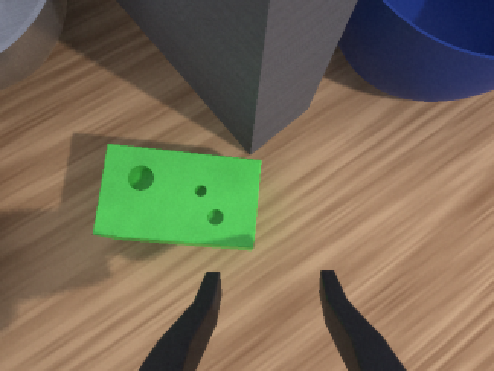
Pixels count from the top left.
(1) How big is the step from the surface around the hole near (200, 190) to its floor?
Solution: 0.7 cm
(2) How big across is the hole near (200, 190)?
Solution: 0.6 cm
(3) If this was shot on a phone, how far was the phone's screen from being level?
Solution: 13 deg
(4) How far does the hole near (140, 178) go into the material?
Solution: 0.9 cm
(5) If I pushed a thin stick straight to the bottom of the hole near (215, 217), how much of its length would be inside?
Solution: 0.6 cm
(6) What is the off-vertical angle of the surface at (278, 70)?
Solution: 0 deg
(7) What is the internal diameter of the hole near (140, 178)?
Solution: 1.3 cm
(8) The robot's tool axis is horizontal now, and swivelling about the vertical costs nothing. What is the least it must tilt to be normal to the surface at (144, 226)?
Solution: 90 deg
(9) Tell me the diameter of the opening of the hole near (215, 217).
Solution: 0.8 cm
